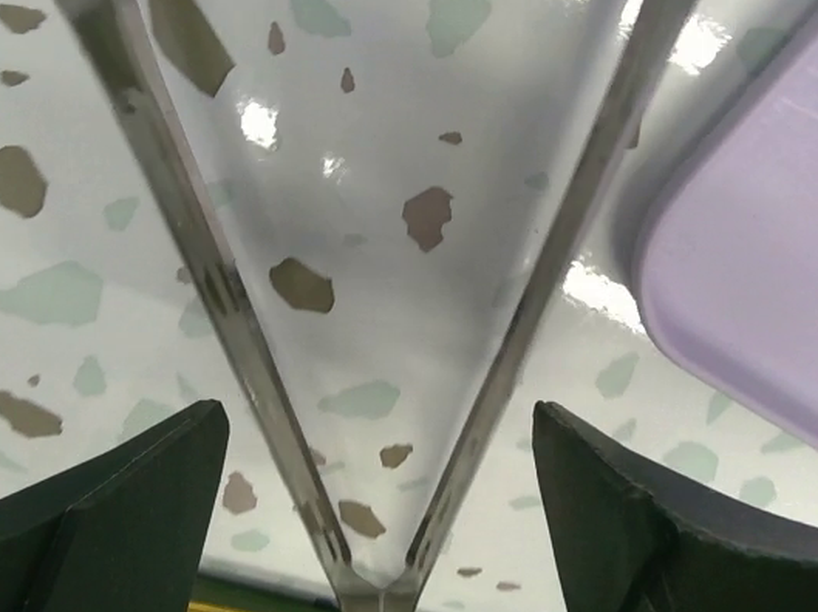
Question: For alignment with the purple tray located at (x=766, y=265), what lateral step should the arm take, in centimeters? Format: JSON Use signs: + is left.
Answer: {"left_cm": -9.6}

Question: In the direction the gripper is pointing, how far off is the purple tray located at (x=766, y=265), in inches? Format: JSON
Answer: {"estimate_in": 1.0}

